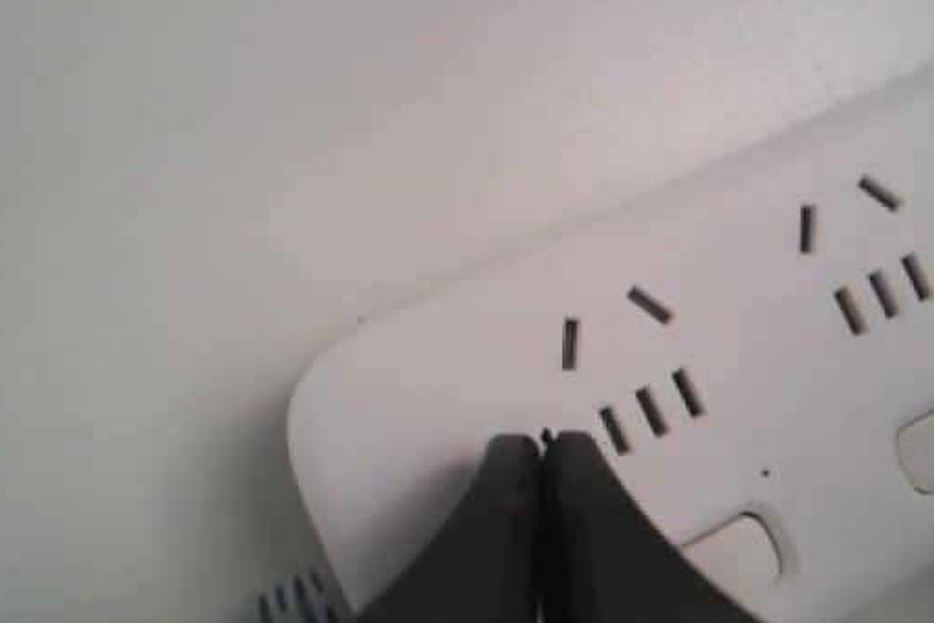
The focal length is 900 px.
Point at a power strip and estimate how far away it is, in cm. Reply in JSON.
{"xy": [832, 352], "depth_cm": 14.1}
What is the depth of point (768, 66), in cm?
17.3
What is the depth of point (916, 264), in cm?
14.5
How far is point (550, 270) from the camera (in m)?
0.14
